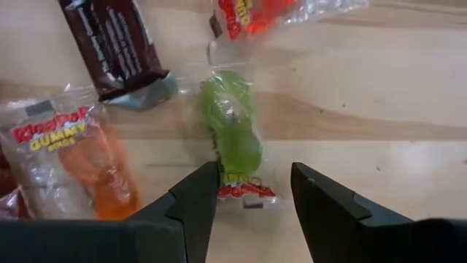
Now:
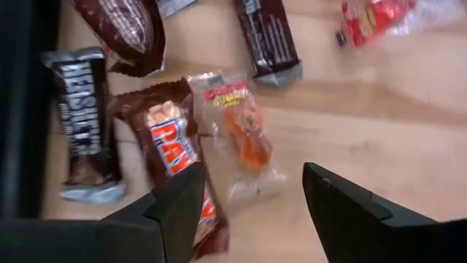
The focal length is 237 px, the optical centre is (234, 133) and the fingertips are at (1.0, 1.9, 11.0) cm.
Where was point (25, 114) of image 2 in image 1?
out of view
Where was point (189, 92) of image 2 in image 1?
out of view
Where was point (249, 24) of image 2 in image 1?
[81, 23]
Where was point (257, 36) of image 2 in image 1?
[96, 40]
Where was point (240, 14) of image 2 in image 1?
[66, 10]
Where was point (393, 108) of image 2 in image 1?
[302, 124]
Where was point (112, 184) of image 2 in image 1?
out of view
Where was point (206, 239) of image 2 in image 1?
out of view
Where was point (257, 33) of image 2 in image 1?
[94, 36]
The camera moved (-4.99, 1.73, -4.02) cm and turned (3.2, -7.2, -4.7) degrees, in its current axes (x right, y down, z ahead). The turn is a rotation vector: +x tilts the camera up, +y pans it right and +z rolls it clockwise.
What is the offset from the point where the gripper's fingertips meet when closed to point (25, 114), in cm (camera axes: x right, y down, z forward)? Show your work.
Same point in image 1: out of view, so can't triangulate
Depth by eye ~ 12.7 cm
Right of the camera ~ -11.4 cm
Down from the camera ~ -1.0 cm
From the fingertips = (right, down, depth) - fingertips = (-11.4, -1.0, 12.7) - (1.0, 1.9, 11.0) = (-12.4, -2.9, 1.7) cm
Is that point where the fingertips would close? no
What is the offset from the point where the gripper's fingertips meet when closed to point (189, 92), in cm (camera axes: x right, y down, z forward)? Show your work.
Same point in image 1: out of view, so can't triangulate
Depth by eye ~ 12.7 cm
Right of the camera = (x - centre x) * depth / focal length = (189 - 234) * 12.7 / 237 = -2.4 cm
Down from the camera = (y - centre y) * depth / focal length = (92 - 133) * 12.7 / 237 = -2.2 cm
From the fingertips = (right, down, depth) - fingertips = (-2.4, -2.2, 12.7) - (1.0, 1.9, 11.0) = (-3.4, -4.1, 1.7) cm
Is that point where the fingertips would close? no
